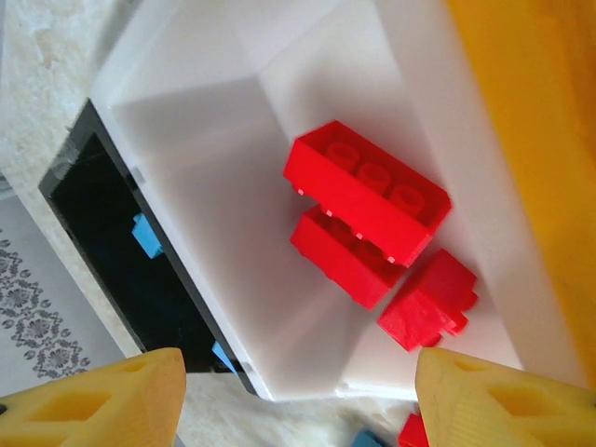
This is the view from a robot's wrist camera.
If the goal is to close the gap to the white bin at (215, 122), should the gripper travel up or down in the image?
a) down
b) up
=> b
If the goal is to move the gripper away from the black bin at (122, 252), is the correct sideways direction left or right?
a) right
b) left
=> a
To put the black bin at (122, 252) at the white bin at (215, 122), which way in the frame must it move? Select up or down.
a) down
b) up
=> b
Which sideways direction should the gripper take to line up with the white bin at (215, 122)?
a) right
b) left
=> b
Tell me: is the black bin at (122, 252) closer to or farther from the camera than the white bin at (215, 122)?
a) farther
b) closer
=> a
